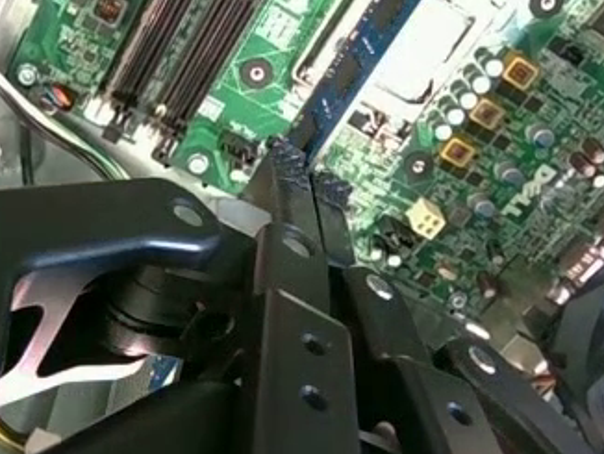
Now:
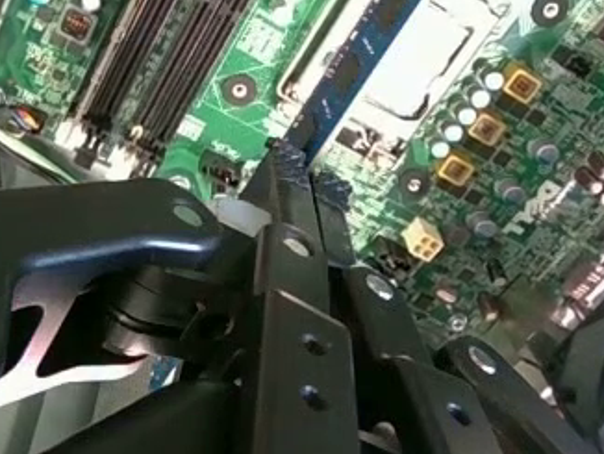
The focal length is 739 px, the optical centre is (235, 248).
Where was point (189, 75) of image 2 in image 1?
[211, 57]
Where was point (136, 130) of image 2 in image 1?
[160, 109]
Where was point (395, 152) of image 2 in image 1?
[401, 135]
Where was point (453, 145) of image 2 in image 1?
[455, 128]
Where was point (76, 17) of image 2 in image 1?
[108, 2]
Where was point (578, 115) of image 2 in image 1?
[573, 102]
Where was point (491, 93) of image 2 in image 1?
[492, 79]
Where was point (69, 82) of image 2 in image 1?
[98, 63]
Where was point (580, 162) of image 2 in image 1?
[575, 147]
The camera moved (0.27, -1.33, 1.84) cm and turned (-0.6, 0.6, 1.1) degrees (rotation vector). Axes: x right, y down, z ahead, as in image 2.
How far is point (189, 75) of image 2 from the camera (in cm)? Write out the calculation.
In image 1: (211, 57)
Lens distortion: small
With the camera's turn undone = (211, 57) rotated by (0.6, -0.6, -1.1) degrees = (199, 49)
Parallax in y = 49 - 75 = -26 px
Pixels from centre = 49 - 248 = -199 px
Depth = (focal length * move down - pixels from centre * move ahead) / parallax = (739 * (-1.33) - (-199) * 1.84) / (-26) = (-982.87 - (-366.16)) / (-26) = -616.71 / (-26) = 23.7 cm
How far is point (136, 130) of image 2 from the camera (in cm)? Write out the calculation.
In image 1: (160, 109)
Lens distortion: small
With the camera's turn undone = (160, 109) rotated by (0.6, -0.6, -1.1) degrees = (149, 102)
Parallax in y = 102 - 130 = -28 px
Pixels from centre = 102 - 248 = -146 px
Depth = (focal length * move down - pixels from centre * move ahead) / parallax = (739 * (-1.33) - (-146) * 1.84) / (-28) = (-982.87 - (-268.64)) / (-28) = -714.23 / (-28) = 25.5 cm
